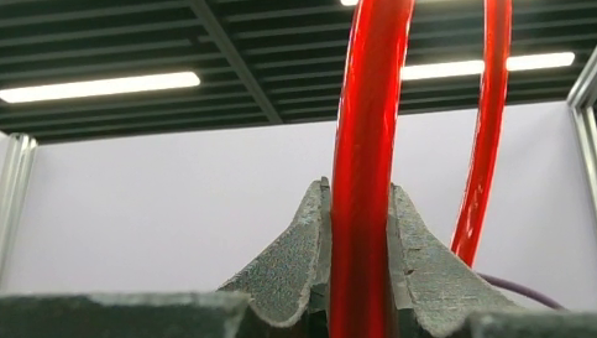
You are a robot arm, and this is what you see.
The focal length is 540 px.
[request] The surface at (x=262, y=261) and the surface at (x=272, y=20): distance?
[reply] 2.61 m.
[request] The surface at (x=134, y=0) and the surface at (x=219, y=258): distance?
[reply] 1.90 m.
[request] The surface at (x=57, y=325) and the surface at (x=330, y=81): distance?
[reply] 3.11 m.
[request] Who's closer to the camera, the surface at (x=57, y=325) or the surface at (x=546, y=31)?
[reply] The surface at (x=57, y=325).
